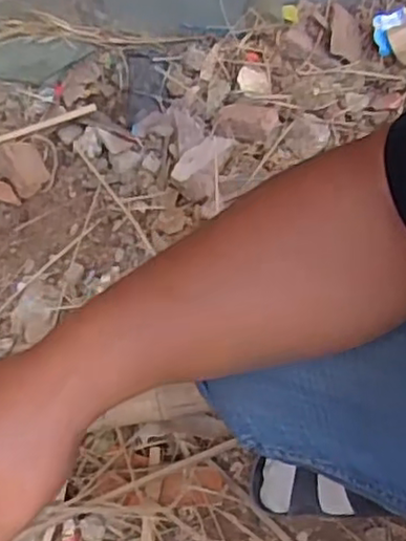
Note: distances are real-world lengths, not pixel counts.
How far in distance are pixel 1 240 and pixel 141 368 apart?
2.378ft

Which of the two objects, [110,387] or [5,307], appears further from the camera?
[5,307]

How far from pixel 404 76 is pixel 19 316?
2.098 feet

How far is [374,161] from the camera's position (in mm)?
395

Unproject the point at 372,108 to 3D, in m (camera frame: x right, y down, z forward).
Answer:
(0.246, -0.233, 1.003)

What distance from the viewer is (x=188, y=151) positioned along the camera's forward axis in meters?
1.004

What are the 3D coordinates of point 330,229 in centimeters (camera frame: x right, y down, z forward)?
(7.1, -2.3, 38.3)

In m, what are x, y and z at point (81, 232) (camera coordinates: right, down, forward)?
(-0.168, -0.052, 1.000)

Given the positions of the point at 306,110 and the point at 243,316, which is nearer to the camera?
the point at 243,316

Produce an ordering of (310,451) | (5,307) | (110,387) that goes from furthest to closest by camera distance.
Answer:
(5,307)
(310,451)
(110,387)

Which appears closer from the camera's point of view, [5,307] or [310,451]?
[310,451]

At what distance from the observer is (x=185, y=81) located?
1089 millimetres

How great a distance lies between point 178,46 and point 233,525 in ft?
2.324

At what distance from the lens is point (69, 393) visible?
14.43 inches

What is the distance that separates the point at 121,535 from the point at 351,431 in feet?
1.494

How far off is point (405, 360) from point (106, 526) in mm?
507

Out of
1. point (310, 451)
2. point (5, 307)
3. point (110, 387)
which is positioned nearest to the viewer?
point (110, 387)

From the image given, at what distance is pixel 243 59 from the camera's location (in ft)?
3.568

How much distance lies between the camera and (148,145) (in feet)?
3.491

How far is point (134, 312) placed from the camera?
373mm

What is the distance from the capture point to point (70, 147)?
3.614ft

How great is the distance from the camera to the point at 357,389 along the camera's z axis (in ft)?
1.446

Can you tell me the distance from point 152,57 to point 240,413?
2.532 feet
